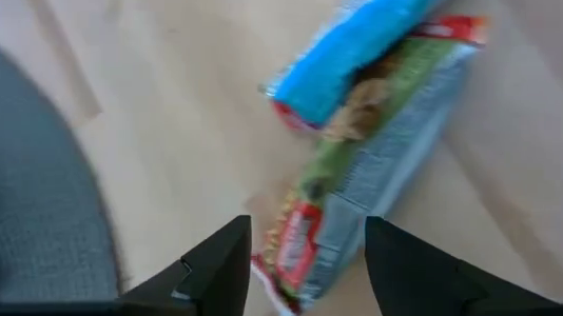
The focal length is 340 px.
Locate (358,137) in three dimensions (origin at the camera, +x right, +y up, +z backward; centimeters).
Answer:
(2.9, 0.8, -12.8)

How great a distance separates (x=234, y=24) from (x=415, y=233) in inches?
5.15

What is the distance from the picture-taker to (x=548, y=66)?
13.9 cm

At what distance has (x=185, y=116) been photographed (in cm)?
17.4

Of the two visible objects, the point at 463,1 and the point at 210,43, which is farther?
the point at 210,43

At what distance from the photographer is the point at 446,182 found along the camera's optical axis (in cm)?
14.3

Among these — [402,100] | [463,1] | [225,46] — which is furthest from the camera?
[225,46]

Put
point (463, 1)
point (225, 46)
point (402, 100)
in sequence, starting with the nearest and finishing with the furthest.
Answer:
point (402, 100) → point (463, 1) → point (225, 46)

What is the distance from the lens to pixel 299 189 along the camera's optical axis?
0.132 meters

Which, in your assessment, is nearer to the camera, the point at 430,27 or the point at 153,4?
the point at 430,27

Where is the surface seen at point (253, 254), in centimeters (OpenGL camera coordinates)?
(-1.3, -4.5, -15.7)

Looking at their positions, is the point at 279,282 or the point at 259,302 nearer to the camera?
the point at 279,282

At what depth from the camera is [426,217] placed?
5.63 inches

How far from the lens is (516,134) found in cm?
13.9

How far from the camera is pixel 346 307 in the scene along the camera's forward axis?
14.6 centimetres

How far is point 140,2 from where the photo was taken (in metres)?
0.189

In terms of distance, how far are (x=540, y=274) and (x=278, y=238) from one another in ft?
0.338

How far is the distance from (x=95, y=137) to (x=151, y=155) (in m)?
0.037

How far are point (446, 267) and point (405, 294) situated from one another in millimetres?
13

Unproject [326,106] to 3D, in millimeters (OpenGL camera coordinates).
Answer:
(17, 20, -134)

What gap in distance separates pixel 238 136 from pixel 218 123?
1.3 centimetres

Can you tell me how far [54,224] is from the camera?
0.185 meters

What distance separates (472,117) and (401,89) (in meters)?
0.041
